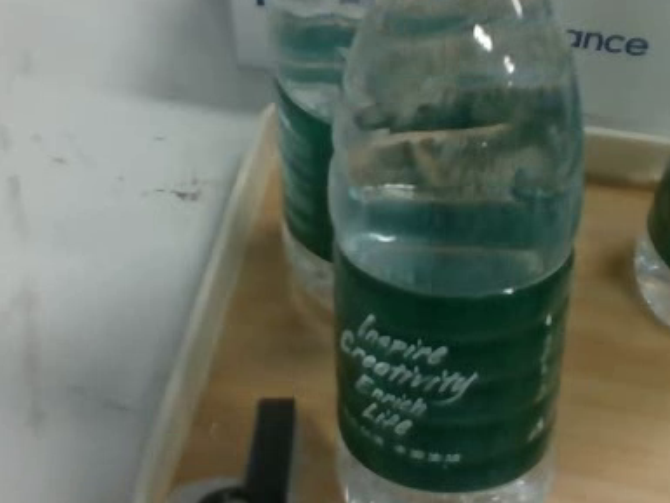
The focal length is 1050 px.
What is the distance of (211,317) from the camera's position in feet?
1.175

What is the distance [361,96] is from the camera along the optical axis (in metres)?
0.229

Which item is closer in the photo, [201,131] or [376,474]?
[376,474]

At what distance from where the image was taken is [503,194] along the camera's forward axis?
8.95 inches

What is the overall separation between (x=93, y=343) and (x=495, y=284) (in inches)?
6.89

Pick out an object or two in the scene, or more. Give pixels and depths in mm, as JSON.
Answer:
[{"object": "tray", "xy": [662, 416], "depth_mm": 341}]

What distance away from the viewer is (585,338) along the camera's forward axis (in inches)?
14.12

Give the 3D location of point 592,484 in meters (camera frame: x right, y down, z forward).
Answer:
(0.080, 0.072, 0.327)

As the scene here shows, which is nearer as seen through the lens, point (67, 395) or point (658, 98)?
point (67, 395)

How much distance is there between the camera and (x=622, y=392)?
0.347 m

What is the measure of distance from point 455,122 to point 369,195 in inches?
1.01

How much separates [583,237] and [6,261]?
8.25 inches

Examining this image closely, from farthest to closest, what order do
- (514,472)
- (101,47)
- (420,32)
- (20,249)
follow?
(101,47) → (20,249) → (514,472) → (420,32)

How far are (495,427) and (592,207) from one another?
157 millimetres

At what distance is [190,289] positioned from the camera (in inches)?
14.76

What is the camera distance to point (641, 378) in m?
0.350

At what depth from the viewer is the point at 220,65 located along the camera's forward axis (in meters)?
0.444

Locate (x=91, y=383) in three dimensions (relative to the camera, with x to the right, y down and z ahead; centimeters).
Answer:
(-8.1, 4.4, 35.2)
